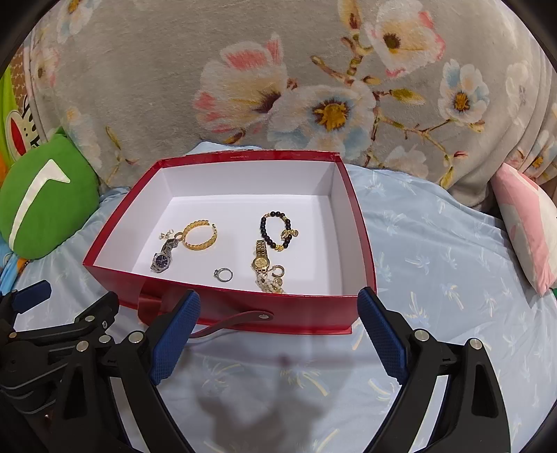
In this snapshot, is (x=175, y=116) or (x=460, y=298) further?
(x=175, y=116)

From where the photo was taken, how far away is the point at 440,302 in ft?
0.788

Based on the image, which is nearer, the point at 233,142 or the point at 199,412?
the point at 199,412

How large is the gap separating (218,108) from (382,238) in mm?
373

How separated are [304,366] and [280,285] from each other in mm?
105

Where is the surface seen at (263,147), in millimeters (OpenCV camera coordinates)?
(-33, -179, 420)

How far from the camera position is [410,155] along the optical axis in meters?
0.407

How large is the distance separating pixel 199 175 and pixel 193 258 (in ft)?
0.516

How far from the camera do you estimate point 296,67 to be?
283 mm

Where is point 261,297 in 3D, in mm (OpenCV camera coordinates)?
(-14, 50, 166)

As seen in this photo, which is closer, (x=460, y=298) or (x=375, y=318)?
(x=375, y=318)

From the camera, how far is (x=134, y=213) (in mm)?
288

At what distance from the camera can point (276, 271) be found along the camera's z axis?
280mm

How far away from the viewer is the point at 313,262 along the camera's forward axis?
11.34 inches

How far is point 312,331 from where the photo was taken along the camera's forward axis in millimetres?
223

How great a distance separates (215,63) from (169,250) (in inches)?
12.54

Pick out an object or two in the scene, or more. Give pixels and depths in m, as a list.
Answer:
- red box (244, 307): 0.184 m
- blue sheet (435, 265): 0.294 m
- jewelry (259, 261): 0.284 m

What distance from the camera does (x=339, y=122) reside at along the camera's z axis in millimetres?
364
